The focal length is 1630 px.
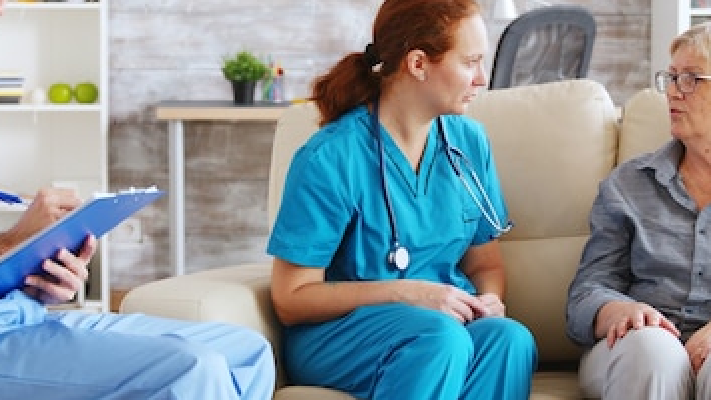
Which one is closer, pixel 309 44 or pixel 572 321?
pixel 572 321

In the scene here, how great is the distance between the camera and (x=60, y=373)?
2.33 metres

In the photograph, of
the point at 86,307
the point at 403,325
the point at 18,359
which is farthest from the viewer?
the point at 86,307

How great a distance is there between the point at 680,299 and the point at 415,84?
63 cm

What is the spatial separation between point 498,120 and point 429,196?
352 mm

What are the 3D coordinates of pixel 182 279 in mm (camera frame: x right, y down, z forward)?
(-321, 147, 3036)

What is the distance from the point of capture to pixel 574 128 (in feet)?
10.8

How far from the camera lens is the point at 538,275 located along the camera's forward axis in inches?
129

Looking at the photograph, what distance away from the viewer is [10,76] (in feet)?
19.2

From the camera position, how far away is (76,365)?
2337 mm

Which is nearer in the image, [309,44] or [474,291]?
[474,291]

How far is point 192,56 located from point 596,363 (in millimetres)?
3480

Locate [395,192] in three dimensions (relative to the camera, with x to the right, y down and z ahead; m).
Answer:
(0.07, -0.01, 3.02)

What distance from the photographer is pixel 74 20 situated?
605cm

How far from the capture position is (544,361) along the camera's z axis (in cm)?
330

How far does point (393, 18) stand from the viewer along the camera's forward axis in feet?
9.87

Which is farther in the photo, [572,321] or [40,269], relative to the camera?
[572,321]

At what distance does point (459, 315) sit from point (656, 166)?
0.49m

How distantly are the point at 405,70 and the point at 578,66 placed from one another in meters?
2.32

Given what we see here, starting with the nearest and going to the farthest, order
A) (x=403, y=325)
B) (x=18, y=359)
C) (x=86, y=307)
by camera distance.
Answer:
(x=18, y=359)
(x=403, y=325)
(x=86, y=307)

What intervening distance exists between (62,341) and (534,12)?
2.94 m

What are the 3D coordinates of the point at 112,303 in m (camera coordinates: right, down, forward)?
(-0.91, 0.39, 6.16)

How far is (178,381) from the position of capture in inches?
90.8
